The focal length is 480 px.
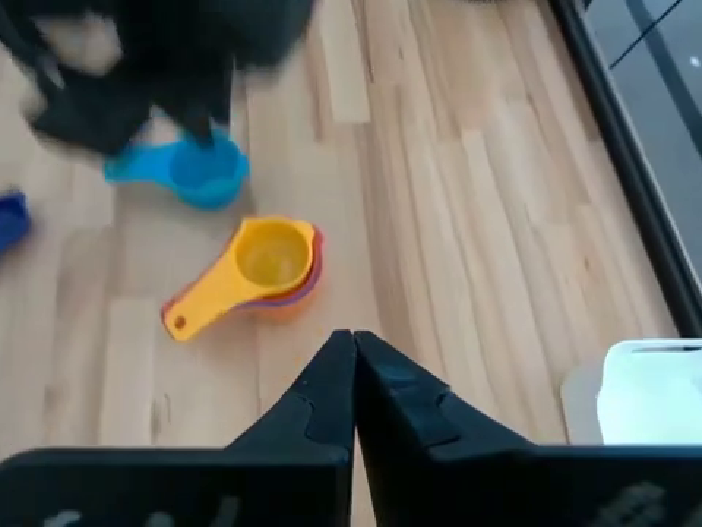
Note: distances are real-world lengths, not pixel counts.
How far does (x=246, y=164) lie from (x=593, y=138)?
0.38 m

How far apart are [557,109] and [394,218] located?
9.61 inches

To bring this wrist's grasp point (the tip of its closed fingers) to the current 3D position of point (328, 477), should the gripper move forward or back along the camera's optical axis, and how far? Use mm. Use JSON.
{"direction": "back", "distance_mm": 75}

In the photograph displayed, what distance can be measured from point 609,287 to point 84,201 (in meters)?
0.52

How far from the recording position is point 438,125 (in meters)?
0.53

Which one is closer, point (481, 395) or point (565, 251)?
point (481, 395)

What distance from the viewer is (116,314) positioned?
0.41 meters

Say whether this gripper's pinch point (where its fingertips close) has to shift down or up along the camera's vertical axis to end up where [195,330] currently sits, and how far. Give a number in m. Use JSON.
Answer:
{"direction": "down", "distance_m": 0.033}

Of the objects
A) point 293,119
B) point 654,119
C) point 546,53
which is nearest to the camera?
point 293,119

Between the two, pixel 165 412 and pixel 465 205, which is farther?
pixel 465 205

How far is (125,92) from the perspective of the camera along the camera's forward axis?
0.21 metres

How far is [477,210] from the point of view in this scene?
1.620 ft

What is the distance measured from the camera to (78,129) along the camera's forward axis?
201 millimetres

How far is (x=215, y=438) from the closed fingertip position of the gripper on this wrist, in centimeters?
32.1

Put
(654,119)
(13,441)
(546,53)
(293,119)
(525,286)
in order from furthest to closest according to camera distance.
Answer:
(654,119) → (546,53) → (293,119) → (525,286) → (13,441)

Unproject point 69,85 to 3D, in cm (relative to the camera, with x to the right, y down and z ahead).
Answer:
(-13.1, -8.3, 20.9)

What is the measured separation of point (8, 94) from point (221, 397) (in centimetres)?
42.1

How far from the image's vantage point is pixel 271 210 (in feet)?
1.55

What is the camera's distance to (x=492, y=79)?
0.57 m

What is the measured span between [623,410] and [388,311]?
0.694ft

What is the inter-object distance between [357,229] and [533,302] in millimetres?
179

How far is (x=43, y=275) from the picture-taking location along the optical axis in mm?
421

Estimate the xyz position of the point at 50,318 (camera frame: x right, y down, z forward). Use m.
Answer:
(-0.273, 0.050, 0.406)

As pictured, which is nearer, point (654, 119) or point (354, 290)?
point (354, 290)

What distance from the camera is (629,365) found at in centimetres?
39.0

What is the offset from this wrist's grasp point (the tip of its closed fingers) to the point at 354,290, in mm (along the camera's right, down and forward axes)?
(1, 6, 336)

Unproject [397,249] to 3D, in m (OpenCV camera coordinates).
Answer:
(0.044, -0.013, 0.467)
